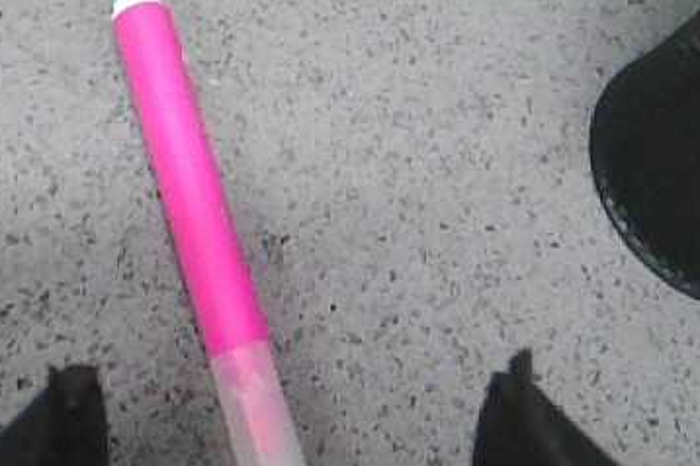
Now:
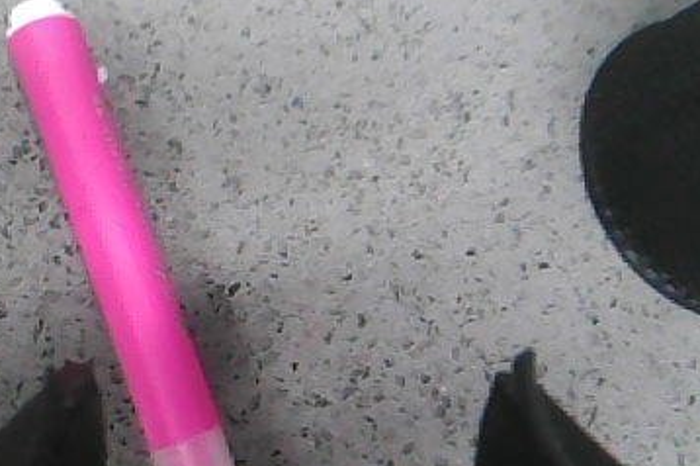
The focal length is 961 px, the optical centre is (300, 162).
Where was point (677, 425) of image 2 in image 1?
[675, 394]
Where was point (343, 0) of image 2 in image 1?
[386, 14]
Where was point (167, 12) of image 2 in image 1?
[239, 13]
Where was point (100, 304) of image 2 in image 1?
[173, 238]
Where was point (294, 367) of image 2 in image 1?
[333, 308]
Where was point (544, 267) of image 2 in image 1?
[555, 246]
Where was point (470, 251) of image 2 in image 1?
[489, 227]
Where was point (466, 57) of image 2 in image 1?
[491, 67]
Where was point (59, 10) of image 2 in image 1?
out of view
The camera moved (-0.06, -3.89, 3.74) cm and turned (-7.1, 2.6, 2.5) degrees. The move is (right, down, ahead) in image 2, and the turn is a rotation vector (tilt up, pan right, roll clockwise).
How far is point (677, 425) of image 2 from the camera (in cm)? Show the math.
In image 1: (675, 394)
Lens distortion: small
Corrected for the turn = (675, 394) rotated by (7.1, -2.6, -2.5) degrees = (625, 253)
Parallax in y = 253 − 425 = -172 px
Pixels from centre = 253 − 162 = 91 px
Depth = (focal length × move down − pixels from centre × move ahead) / parallax = (961 × (-3.89) − 91 × 3.74) / (-172) = (-3738.29 − 340.34) / (-172) = -4078.63 / (-172) = 23.7 cm
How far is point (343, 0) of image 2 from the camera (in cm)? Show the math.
In image 1: (386, 14)
Lens distortion: small
Corrected for the turn = (386, 14) rotated by (7.1, -2.6, -2.5) degrees = (335, -113)
Parallax in y = -113 − 0 = -113 px
Pixels from centre = -113 − 162 = -275 px
Depth = (focal length × move down − pixels from centre × move ahead) / parallax = (961 × (-3.89) − (-275) × 3.74) / (-113) = (-3738.29 − (-1028.5)) / (-113) = -2709.79 / (-113) = 24.0 cm
